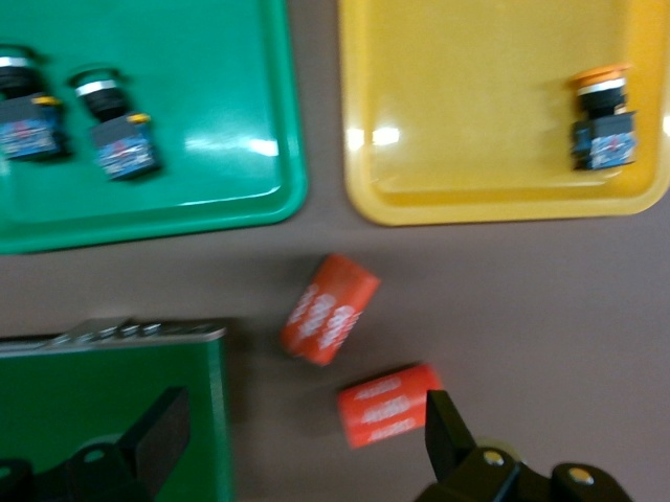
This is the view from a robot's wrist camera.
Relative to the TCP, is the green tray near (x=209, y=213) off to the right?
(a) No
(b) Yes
a
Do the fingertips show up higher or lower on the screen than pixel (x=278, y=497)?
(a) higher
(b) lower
a
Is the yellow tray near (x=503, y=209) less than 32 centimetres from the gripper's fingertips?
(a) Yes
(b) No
a
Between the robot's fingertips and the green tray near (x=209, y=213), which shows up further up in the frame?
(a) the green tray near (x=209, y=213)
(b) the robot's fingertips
a
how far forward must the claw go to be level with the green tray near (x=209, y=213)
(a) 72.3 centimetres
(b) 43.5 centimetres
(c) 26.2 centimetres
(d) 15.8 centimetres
d
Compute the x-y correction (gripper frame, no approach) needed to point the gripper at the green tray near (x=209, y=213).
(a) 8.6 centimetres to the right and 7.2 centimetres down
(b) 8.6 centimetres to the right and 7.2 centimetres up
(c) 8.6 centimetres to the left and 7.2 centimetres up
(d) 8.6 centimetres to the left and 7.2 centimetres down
c
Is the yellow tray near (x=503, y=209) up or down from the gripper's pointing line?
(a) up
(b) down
a
